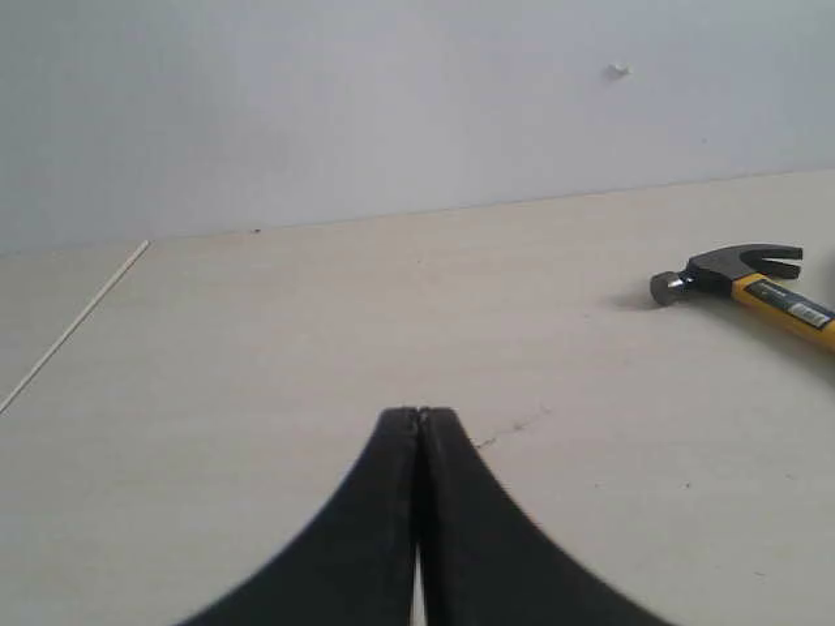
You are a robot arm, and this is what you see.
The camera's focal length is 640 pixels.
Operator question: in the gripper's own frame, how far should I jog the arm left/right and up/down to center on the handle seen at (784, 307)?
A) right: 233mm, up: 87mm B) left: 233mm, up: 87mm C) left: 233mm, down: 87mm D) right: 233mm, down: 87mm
D
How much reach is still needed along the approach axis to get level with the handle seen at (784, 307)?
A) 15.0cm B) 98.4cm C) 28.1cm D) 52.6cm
C
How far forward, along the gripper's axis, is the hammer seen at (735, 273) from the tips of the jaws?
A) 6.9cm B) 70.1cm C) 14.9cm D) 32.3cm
D
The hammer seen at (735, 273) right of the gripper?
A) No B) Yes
B
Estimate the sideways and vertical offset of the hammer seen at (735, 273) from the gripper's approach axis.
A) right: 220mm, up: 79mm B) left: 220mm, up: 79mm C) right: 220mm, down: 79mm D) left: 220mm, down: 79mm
C
